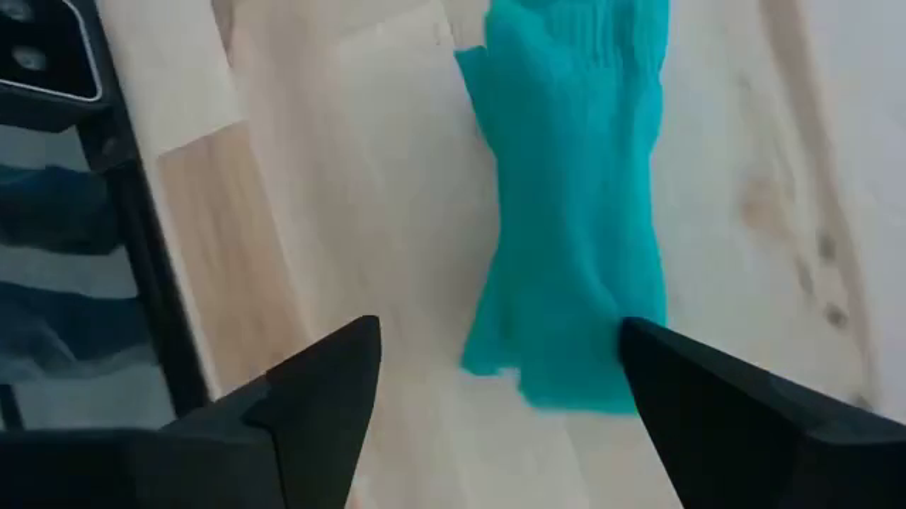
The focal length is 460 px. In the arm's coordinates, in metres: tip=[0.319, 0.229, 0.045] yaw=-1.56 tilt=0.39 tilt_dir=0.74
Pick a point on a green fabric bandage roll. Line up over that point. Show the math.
Green fabric bandage roll: at (564, 69)
Where the gripper would land: (508, 330)
Error right in the picture ~ 0.013 m
Error up in the picture ~ 0.060 m
Picture right, in the arm's axes = (cos(yaw), sin(yaw)) = (cos(-1.56), sin(-1.56)) = (0.011, -1.000)
Picture up, in the arm's axes = (-sin(yaw), cos(yaw)) = (1.000, 0.011)
Move = error right * picture right + error up * picture up = 0.013 * (0.011, -1.000) + 0.060 * (1.000, 0.011) = (0.060, -0.012) m
Goal = tip + move = (0.319, 0.229) + (0.060, -0.012) = (0.379, 0.217) m
Distance to move = sqrt(0.060**2 + (-0.012)**2) = 0.061 m
Already lined up (within 0.02 m)? 0.061 >= 0.02, so no
